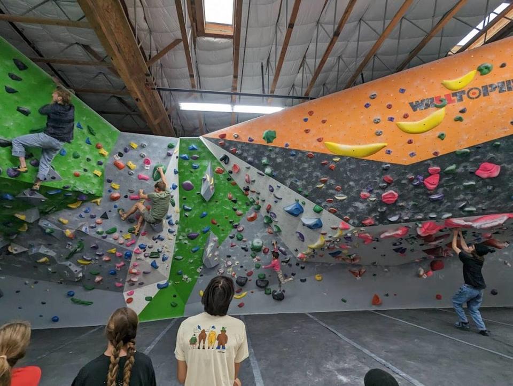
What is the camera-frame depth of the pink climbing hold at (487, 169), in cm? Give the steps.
Edge pixels: (475, 170), (500, 170)
Actual span across the line of sight ≈ 29.3 cm
Span in pixels = 500 − 475 = 25 px
Focal length ≈ 270 px
Depth = focal length × actual span ÷ span in pixels = 270 × 29.3 ÷ 25 = 316.4 cm
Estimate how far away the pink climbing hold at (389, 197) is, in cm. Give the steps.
Edge pixels: (381, 197), (398, 197)
Actual span across the line of sight ≈ 23.0 cm
Span in pixels = 398 − 381 = 17 px
Depth = focal length × actual span ÷ span in pixels = 270 × 23.0 ÷ 17 = 365.3 cm
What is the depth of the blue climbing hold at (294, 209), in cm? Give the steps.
Edge pixels: (286, 212), (301, 205)
Actual span across the line of sight ≈ 26.4 cm
Span in pixels = √((301 − 286)² + (212 − 205)²) = 17 px
Depth = focal length × actual span ÷ span in pixels = 270 × 26.4 ÷ 17 = 419.3 cm
